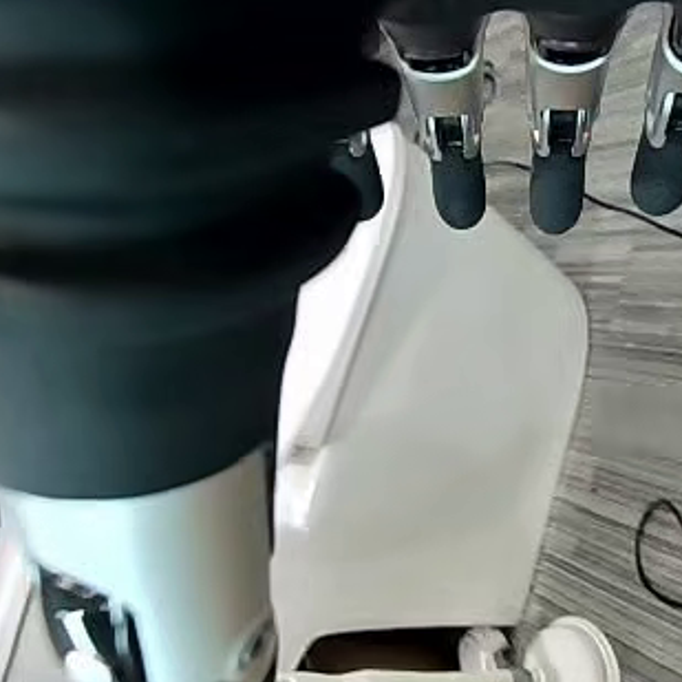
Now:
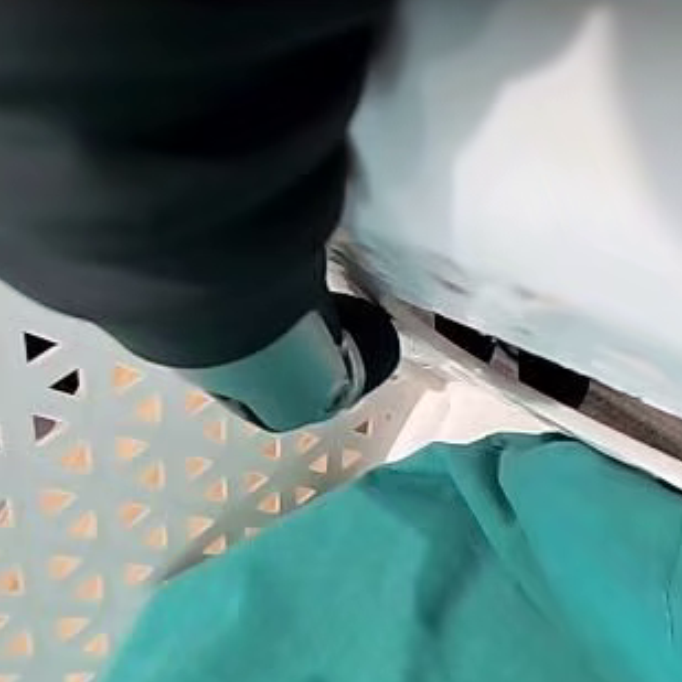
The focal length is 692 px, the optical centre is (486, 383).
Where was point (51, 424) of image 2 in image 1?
out of view
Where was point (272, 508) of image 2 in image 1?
out of view
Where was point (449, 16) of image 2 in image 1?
out of view
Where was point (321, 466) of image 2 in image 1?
out of view
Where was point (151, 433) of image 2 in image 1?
out of view
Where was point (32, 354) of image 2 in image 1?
out of view
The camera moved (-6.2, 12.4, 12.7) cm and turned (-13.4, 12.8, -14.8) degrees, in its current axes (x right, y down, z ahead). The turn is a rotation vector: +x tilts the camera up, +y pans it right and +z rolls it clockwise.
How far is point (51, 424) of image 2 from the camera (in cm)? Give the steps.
In image 1: out of view, so can't triangulate
Estimated depth ≈ 14.8 cm
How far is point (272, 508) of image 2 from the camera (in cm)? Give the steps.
In image 1: out of view, so can't triangulate
Estimated depth ≈ 20.2 cm
